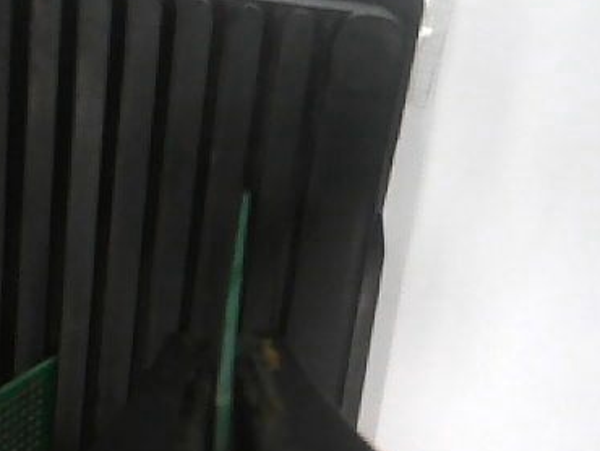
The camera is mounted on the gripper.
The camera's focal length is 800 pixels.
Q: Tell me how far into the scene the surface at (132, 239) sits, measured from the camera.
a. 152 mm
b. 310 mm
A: a
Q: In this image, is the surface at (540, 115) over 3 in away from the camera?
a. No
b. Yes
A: b
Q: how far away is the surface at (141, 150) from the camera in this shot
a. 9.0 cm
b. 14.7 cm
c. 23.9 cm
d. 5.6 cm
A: b
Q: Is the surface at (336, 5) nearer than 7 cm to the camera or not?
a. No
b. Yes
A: a
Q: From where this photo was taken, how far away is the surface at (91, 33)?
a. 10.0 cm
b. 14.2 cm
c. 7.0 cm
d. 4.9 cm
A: b
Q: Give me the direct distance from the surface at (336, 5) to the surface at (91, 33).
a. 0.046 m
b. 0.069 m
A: a
